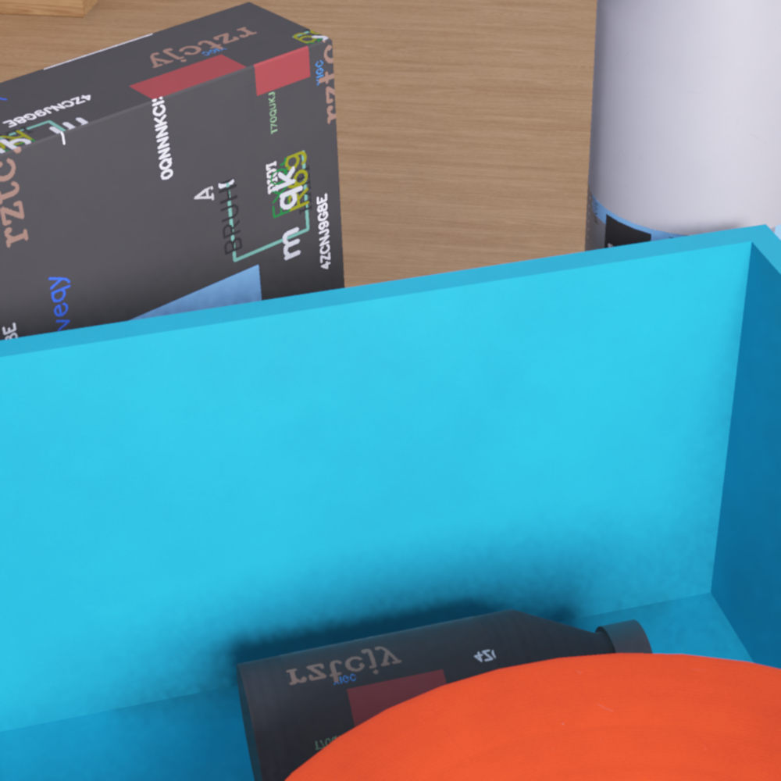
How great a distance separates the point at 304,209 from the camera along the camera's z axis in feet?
2.22

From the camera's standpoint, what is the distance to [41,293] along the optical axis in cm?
60.6

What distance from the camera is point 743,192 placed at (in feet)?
1.95

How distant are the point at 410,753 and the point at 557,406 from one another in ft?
0.57

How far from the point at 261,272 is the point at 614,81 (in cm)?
17.3

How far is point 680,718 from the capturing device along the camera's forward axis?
0.46 metres

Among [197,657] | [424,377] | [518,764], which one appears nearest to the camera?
[518,764]

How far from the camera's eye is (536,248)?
2243 millimetres

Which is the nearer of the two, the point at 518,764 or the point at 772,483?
the point at 518,764

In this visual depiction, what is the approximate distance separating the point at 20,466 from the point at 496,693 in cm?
18.5

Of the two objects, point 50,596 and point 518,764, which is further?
point 50,596

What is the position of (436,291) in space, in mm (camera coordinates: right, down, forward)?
(16, -34, 548)

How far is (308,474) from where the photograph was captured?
57.9 cm

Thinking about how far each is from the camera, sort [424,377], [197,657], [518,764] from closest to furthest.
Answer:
1. [518,764]
2. [424,377]
3. [197,657]

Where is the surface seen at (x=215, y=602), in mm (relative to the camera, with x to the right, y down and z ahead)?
(-66, 80, 602)

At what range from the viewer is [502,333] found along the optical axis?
0.56m

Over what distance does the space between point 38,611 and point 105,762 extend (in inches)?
2.50

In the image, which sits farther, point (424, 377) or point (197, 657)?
point (197, 657)

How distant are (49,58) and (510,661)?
2468 mm

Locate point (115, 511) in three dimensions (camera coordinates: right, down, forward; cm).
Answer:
(-9.7, 4.3, 56.7)

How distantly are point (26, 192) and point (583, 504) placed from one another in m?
0.24

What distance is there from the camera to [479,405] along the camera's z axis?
580 mm

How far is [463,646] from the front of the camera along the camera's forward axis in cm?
55.6
